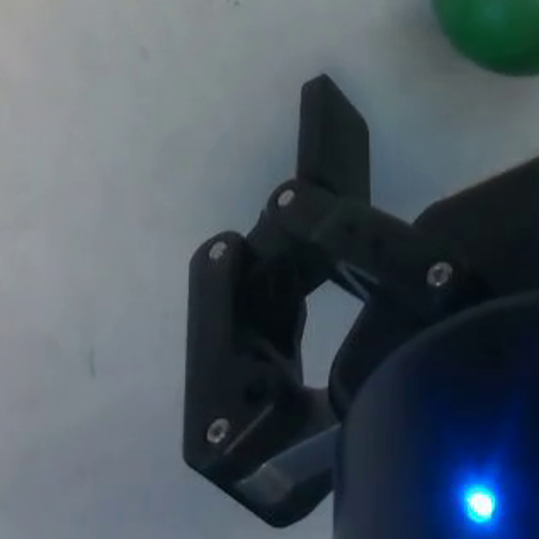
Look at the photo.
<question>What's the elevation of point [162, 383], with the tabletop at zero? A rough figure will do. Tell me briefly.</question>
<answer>Its height is 0 inches.</answer>
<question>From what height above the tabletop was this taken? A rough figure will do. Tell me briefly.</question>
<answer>The camera is at 9 inches.</answer>
